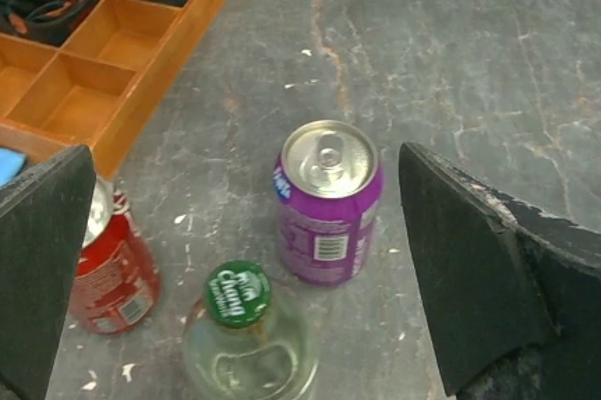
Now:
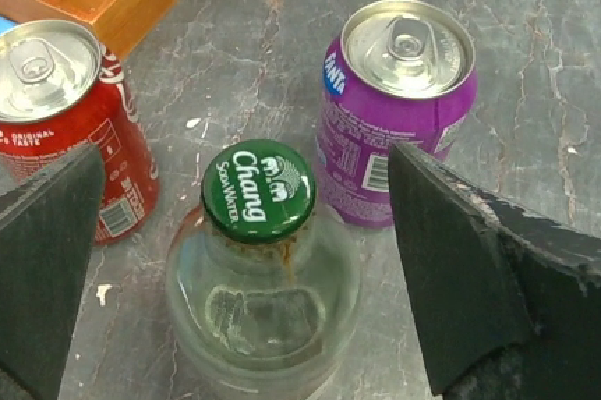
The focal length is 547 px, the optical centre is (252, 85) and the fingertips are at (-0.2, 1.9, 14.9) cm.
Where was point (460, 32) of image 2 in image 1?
[367, 139]
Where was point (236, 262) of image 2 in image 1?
[230, 339]
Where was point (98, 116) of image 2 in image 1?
[115, 240]
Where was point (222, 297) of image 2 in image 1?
[223, 361]
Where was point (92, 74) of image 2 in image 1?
[108, 210]
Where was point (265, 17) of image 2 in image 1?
[226, 119]
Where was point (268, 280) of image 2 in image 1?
[251, 345]
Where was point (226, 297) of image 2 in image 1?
[226, 360]
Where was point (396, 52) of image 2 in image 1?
[322, 163]
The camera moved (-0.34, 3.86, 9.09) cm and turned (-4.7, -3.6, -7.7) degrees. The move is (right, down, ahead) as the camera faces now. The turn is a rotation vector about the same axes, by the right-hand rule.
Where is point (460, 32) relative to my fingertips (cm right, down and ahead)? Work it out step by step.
Same point in image 1: (367, 139)
Lens distortion: small
With the camera's turn undone = (367, 139) rotated by (4.7, 3.6, 7.7) degrees = (397, 112)
Shift in y = 112 - 32 = 80 px
Pixels from centre = 112 - 85 = 27 px
Depth = (focal length * move down - pixels from centre * move ahead) / shift = (547 * 3.86 - 27 * 9.09) / 80 = (2111.42 - 245.43) / 80 = 1865.99 / 80 = 23.3 cm
Right of the camera = (x - centre x) * depth / focal length = (460 - 252) * 23.3 / 547 = 8.9 cm
Down from the camera = (y - centre y) * depth / focal length = (32 - 85) * 23.3 / 547 = -2.3 cm
From the fingertips = (right, down, depth) - fingertips = (8.9, -2.3, 23.3) - (-0.2, 1.9, 14.9) = (9.1, -4.2, 8.4) cm
Between the fingers? no
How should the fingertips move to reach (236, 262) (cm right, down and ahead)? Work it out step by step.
Same point in image 1: (230, 339)
Lens distortion: small, but there's too little parallax to triangulate reliably
Estimated depth ≈ 13.0 cm
Right of the camera = (x - centre x) * depth / focal length = (236 - 252) * 13.0 / 547 = -0.4 cm
Down from the camera = (y - centre y) * depth / focal length = (262 - 85) * 13.0 / 547 = 4.2 cm
From the fingertips = (right, down, depth) - fingertips = (-0.4, 4.2, 13.0) - (-0.2, 1.9, 14.9) = (-0.2, 2.3, -1.9) cm
Between the fingers? maybe
